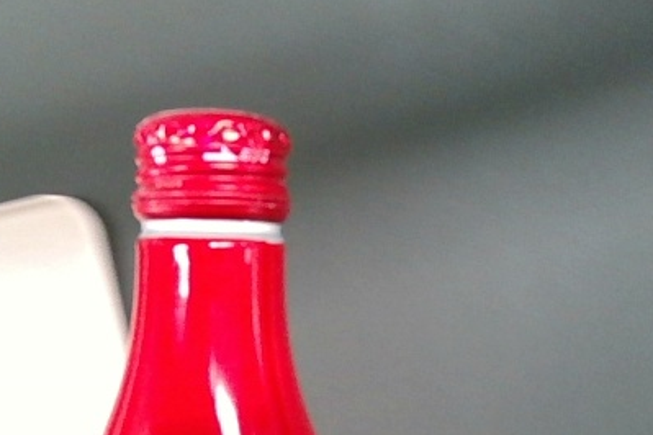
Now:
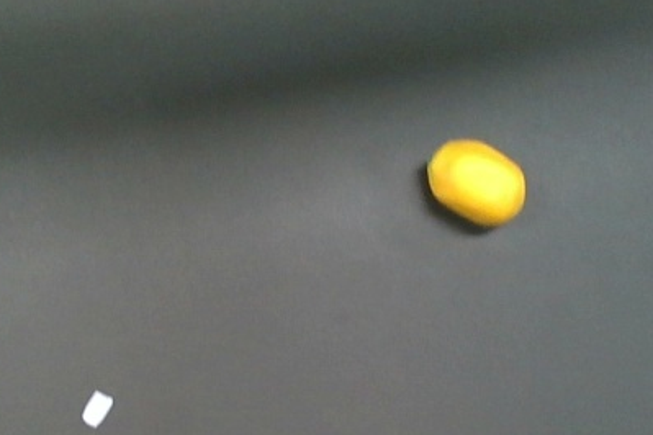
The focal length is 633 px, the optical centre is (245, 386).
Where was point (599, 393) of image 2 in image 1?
out of view
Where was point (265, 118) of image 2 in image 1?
[529, 132]
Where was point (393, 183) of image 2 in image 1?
out of view
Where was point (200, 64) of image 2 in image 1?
[446, 76]
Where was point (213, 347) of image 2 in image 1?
[480, 407]
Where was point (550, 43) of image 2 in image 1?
out of view
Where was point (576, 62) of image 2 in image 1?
out of view
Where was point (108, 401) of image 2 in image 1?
out of view
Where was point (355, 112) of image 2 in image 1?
[640, 111]
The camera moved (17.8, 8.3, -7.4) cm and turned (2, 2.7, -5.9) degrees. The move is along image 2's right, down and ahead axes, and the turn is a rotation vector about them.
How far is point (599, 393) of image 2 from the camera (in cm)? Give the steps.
In image 1: out of view, so can't triangulate
Depth by eye ~ 54.6 cm
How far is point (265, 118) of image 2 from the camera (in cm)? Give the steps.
In image 1: (529, 132)
Lens distortion: small
Without the rotation = (529, 132) rotated by (-2, -2.7, 5.9) degrees = (513, 190)
Parallax in x = 513 - 265 = 248 px
Pixels from centre = 513 - 245 = 268 px
Depth = (focal length * move right - pixels from centre * move ahead) / parallax = (633 * 17.8 - 268 * (-7.4)) / 248 = (11267.4 - (-1983.2)) / 248 = 13250.6 / 248 = 53.4 cm
